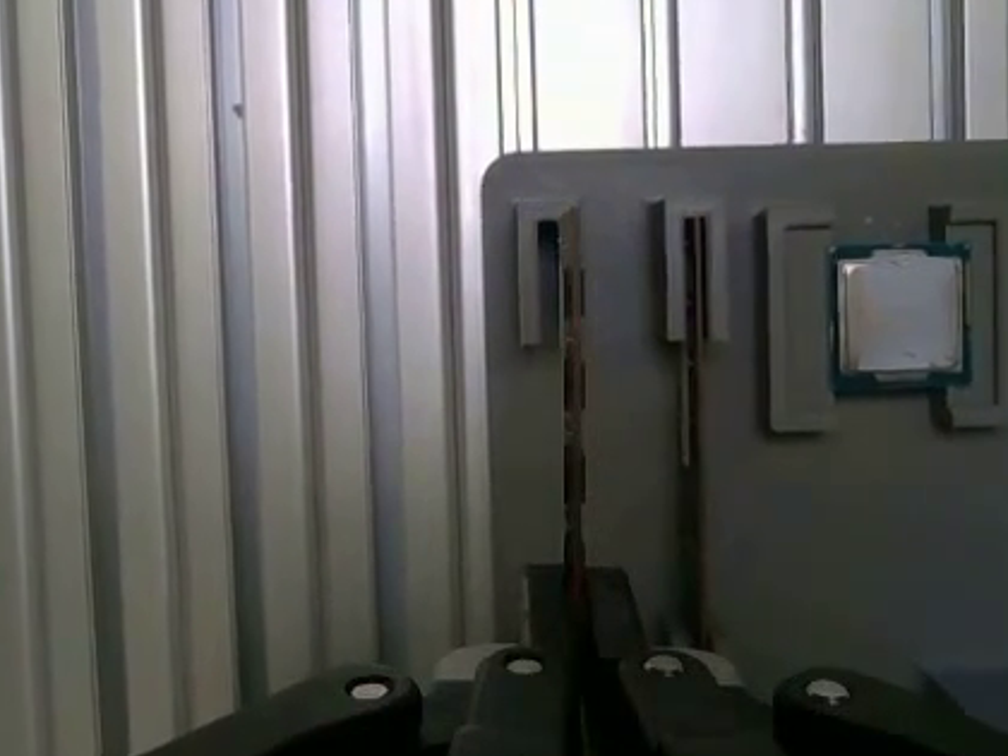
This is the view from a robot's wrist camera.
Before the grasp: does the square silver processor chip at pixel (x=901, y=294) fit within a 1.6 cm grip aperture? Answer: Nope.
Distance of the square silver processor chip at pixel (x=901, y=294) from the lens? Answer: 24.0 cm, roughly.
